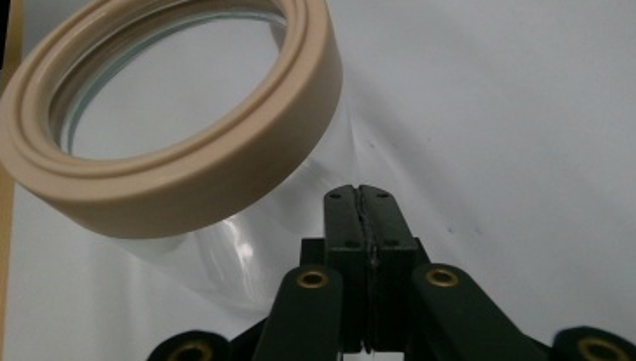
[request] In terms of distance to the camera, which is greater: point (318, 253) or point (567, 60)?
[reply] Between point (318, 253) and point (567, 60), the greater distance from the camera belongs to point (567, 60).
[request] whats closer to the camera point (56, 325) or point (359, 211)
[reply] Comparing point (56, 325) and point (359, 211), the smaller distance from the camera belongs to point (359, 211).
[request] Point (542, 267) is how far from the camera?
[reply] The distance between the lens and point (542, 267) is 133 millimetres.
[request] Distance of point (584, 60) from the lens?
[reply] From the look of it, point (584, 60) is 179 millimetres from the camera.
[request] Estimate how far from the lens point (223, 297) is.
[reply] Point (223, 297) has a depth from the camera of 147 millimetres.
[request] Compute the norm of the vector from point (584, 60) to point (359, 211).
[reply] The Euclidean distance from point (584, 60) to point (359, 211) measures 157 millimetres.
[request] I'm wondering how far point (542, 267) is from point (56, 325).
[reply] The 3D distance between point (56, 325) and point (542, 267) comes to 194 millimetres.
